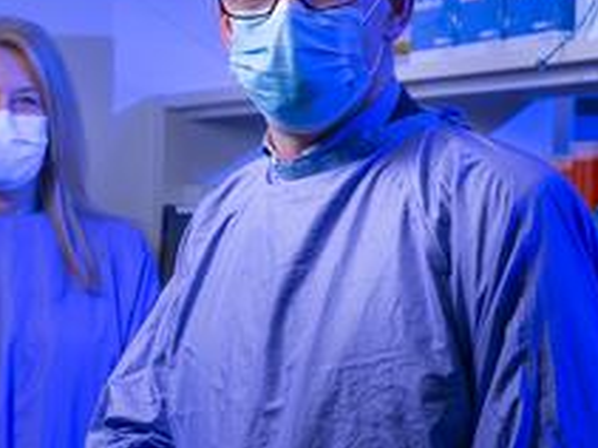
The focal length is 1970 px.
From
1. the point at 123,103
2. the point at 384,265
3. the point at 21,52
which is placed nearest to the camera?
the point at 384,265

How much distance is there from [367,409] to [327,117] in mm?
270

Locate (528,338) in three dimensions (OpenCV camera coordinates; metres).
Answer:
(0.17, 0.08, 1.44)

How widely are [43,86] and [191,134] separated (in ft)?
3.83

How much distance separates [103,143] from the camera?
4037 mm

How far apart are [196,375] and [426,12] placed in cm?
145

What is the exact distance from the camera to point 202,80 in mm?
4096

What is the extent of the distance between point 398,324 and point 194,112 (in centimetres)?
238

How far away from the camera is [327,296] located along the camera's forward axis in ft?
5.23

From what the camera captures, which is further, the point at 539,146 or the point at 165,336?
the point at 539,146

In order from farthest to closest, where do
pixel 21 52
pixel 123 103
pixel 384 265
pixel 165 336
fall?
1. pixel 123 103
2. pixel 21 52
3. pixel 165 336
4. pixel 384 265

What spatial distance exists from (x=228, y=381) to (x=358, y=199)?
0.65 ft

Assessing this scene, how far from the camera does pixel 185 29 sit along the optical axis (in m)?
4.08

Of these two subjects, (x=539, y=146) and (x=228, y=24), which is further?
(x=539, y=146)

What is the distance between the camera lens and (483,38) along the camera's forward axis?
282 cm

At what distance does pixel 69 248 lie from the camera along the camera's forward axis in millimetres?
2783

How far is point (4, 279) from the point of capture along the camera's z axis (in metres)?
2.75

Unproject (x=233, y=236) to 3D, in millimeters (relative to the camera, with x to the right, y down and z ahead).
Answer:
(-58, 11, 1752)

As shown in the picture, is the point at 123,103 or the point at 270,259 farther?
the point at 123,103

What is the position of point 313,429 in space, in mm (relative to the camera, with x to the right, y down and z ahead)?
(11, 164, 1564)

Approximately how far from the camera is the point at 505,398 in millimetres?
1443

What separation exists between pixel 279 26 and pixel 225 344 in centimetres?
28

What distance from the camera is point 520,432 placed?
143 cm
